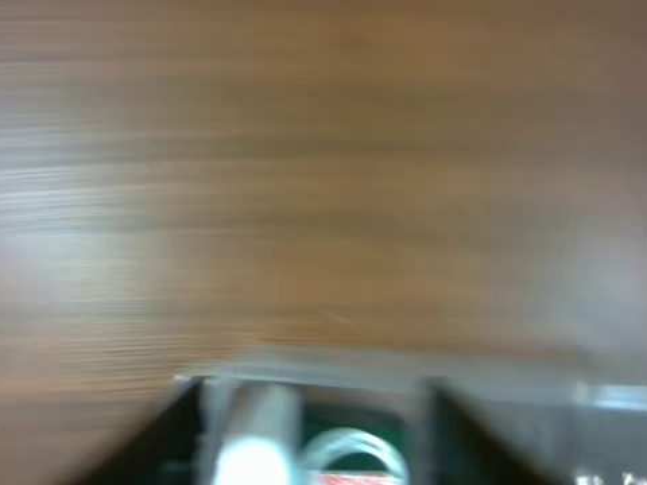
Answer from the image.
[request] Judging from the image, how far is pixel (41, 232) from pixel (611, 241)?
Options: 0.365 m | 0.209 m
[reply] 0.365 m
[request] Let me know the depth of pixel (41, 232).
Options: 0.178 m | 0.120 m | 0.392 m | 0.264 m
[reply] 0.264 m
[request] What's the camera's distance to pixel (609, 274)?
Options: 0.577 m | 0.289 m
[reply] 0.289 m
[request] Depth to pixel (148, 271), please.
Options: 0.162 m | 0.268 m | 0.099 m
[reply] 0.268 m
[request] Let me know the depth of pixel (410, 372).
Options: 2.028 m | 0.536 m | 0.276 m | 1.043 m
[reply] 0.276 m
